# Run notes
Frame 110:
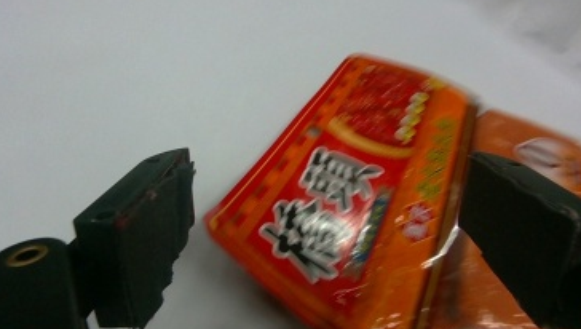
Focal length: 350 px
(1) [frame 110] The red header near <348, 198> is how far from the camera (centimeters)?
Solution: Close to 14.9 centimeters.
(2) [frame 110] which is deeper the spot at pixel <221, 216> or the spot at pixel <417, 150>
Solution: the spot at pixel <417, 150>
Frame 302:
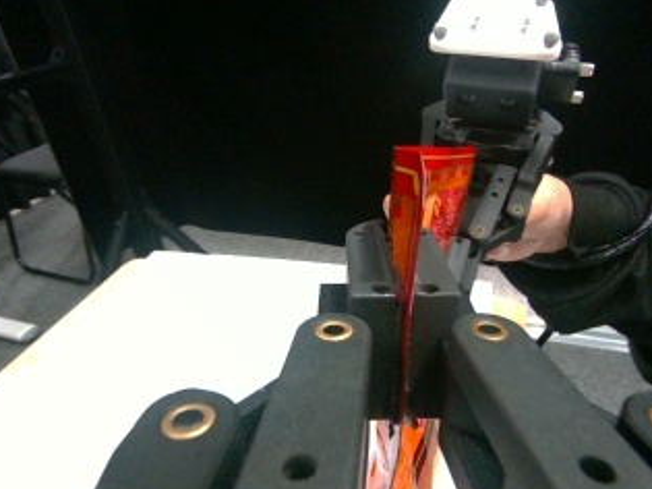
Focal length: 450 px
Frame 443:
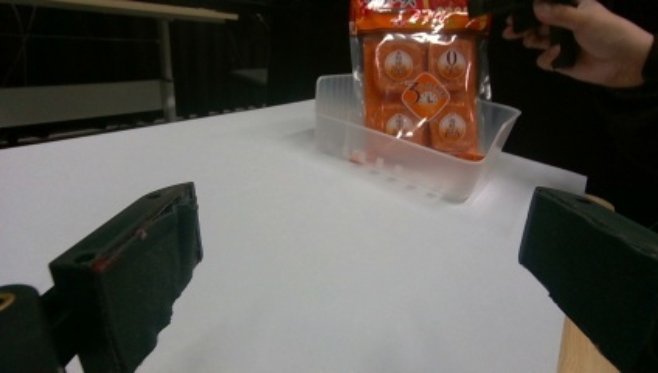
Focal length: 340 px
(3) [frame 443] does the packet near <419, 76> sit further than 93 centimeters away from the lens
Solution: nope
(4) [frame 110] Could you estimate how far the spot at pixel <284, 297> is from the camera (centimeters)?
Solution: Estimated at 11.6 centimeters.
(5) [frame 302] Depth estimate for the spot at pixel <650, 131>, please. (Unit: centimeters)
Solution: It's about 100.6 centimeters away.
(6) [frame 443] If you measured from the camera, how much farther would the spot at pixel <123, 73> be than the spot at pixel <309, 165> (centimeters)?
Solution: Roughly 135.3 centimeters.
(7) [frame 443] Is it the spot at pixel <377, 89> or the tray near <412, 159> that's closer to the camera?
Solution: The tray near <412, 159> is closest.
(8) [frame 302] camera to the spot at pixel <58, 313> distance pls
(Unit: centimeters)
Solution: Roughly 161.9 centimeters.
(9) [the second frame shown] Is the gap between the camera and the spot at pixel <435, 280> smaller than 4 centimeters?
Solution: nope
